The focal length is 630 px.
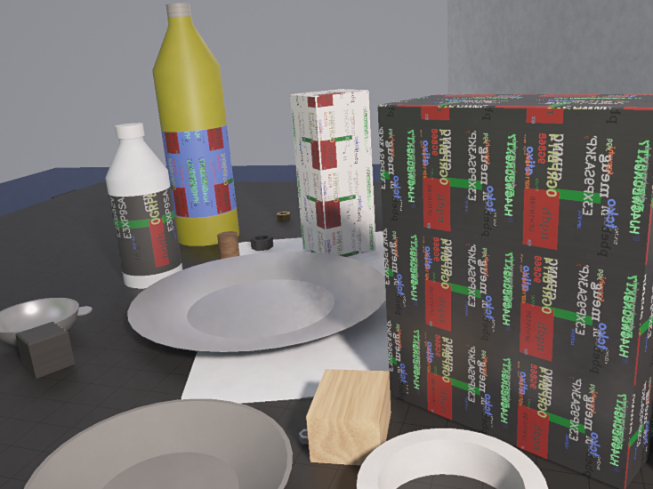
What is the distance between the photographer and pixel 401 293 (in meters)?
0.427

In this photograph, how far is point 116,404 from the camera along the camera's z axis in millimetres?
478

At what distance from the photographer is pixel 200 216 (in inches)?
33.42

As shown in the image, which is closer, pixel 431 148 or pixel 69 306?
pixel 431 148

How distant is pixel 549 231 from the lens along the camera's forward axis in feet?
1.117

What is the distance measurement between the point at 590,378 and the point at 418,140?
16.6cm

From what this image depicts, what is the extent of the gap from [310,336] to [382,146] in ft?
0.631

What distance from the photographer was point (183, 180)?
32.93 inches

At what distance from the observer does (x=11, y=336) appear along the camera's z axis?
559 millimetres

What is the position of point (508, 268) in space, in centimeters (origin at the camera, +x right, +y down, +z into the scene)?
(10.4, 1.4, 36.4)

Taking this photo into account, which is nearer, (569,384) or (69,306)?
(569,384)

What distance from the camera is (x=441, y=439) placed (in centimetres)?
36.9

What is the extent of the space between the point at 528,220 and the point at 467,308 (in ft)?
0.239

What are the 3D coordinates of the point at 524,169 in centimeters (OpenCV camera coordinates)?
(10.6, -4.0, 34.1)

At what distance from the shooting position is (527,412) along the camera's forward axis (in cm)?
38.1

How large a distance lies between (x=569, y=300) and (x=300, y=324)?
11.32 inches

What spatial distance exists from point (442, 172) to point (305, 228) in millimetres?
427

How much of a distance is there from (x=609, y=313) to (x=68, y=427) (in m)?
0.367

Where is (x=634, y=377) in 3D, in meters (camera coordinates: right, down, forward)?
(0.160, 0.069, 0.329)

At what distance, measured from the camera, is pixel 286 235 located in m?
0.882

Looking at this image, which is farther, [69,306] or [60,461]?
[69,306]
